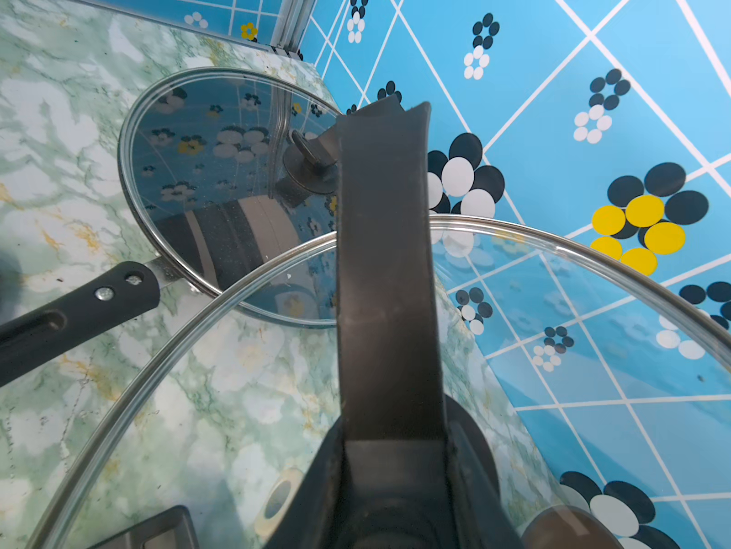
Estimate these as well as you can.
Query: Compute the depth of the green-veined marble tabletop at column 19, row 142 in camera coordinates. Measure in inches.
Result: The distance between the lens and the green-veined marble tabletop at column 19, row 142 is 11.7 inches.
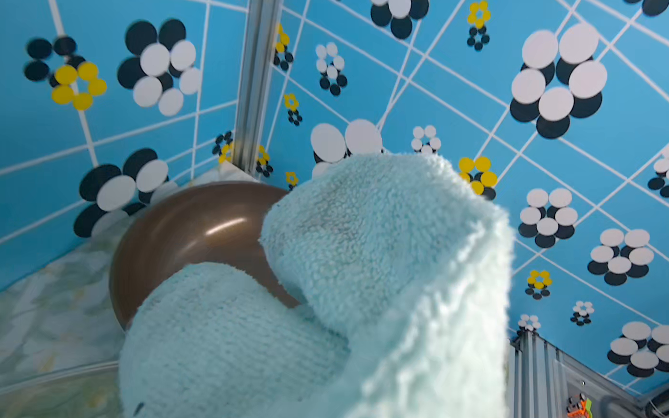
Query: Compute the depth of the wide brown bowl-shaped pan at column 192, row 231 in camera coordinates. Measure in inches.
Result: The distance between the lens and the wide brown bowl-shaped pan at column 192, row 231 is 21.2 inches.
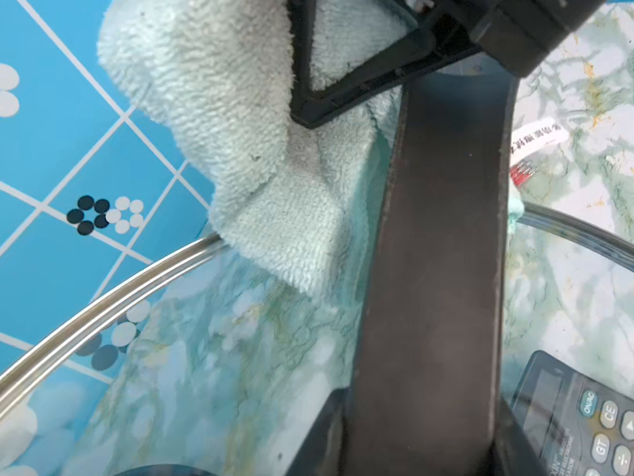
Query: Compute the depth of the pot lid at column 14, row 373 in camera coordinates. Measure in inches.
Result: The distance between the lens and the pot lid at column 14, row 373 is 7.5 inches.
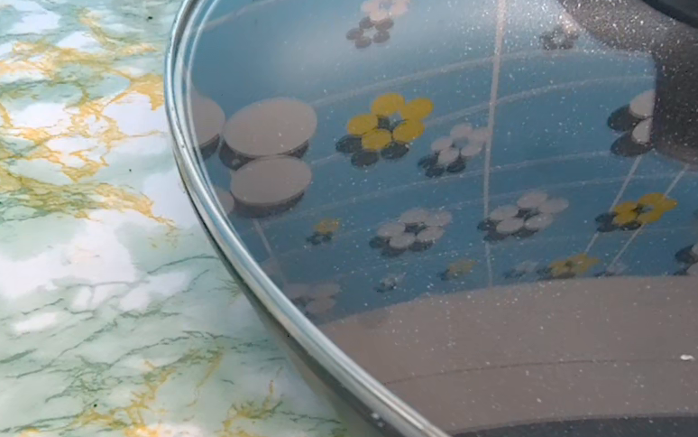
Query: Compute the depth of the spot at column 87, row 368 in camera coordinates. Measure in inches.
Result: The distance between the lens and the spot at column 87, row 368 is 7.7 inches.
